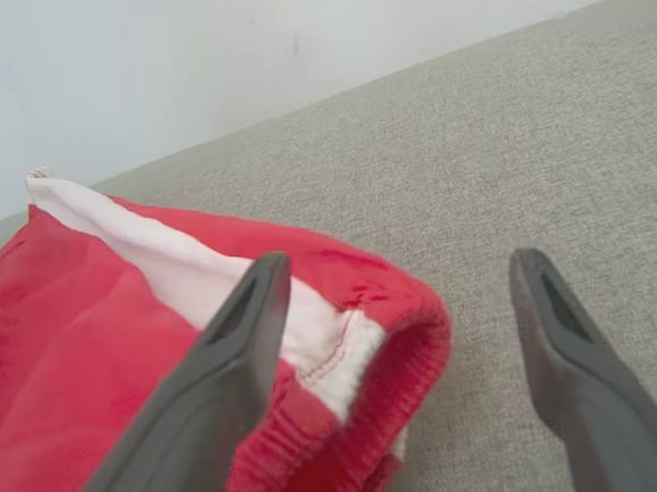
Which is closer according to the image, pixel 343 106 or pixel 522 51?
pixel 522 51

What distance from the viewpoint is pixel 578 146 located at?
0.677ft

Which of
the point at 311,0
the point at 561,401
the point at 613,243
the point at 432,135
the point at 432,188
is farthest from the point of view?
the point at 311,0

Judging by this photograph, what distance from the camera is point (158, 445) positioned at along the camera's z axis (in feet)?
0.24

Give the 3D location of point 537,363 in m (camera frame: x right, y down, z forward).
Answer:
(0.033, 0.019, 0.085)

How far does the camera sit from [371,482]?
13.6 centimetres

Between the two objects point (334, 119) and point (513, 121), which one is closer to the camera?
point (513, 121)

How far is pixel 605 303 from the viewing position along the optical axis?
149 millimetres

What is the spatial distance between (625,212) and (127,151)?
0.56 meters

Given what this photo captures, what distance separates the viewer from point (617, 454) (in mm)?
63

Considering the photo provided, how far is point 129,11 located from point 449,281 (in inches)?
19.06

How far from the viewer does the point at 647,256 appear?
154 millimetres

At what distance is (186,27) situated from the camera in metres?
0.55

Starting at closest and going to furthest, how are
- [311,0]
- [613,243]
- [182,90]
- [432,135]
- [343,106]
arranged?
[613,243], [432,135], [343,106], [311,0], [182,90]

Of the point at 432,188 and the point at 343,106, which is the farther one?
the point at 343,106

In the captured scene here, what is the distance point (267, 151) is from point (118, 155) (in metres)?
0.36

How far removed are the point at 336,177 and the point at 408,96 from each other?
3.28 inches

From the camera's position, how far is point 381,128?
294 millimetres

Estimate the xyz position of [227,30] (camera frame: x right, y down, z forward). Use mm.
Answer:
(-91, -202, 545)

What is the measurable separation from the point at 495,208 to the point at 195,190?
7.53 inches

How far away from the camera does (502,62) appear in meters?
0.30

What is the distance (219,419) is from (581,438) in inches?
1.96

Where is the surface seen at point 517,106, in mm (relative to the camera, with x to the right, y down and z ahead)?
(88, -65, 250)
